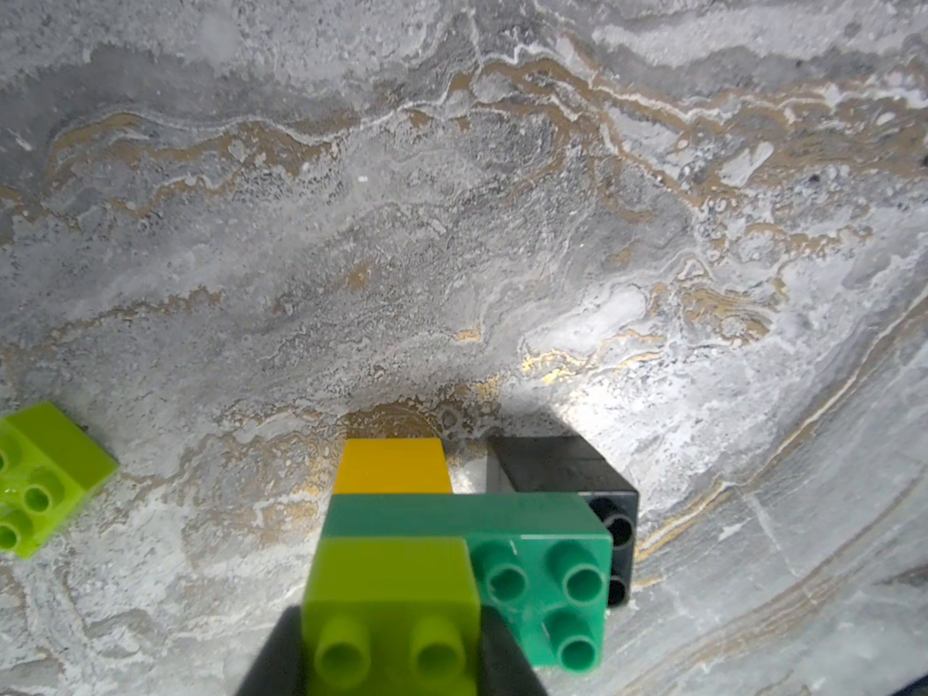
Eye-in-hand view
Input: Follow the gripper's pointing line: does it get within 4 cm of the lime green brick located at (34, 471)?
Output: no
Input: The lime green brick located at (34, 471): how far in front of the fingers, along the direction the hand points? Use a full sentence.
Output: To be level with the lime green brick located at (34, 471), the gripper must still advance 4 cm.
